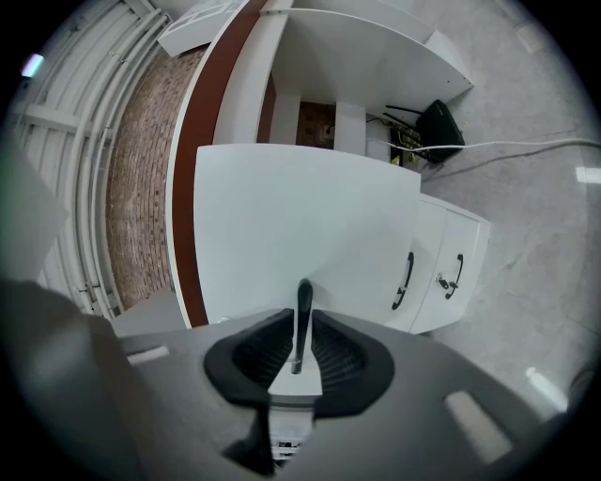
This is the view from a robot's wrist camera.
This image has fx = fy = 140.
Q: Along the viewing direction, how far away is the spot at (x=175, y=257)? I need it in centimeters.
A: It's roughly 15.3 cm from the lens.
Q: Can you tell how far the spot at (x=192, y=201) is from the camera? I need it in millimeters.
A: Somewhere near 173 mm.
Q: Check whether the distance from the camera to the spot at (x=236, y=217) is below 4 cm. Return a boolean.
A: False
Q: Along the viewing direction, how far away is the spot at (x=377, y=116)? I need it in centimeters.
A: That's 56.2 cm.
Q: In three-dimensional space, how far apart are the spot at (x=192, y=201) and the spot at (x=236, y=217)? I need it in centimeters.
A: My estimate is 15.1 cm.
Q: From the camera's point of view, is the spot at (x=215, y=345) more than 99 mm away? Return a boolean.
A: False
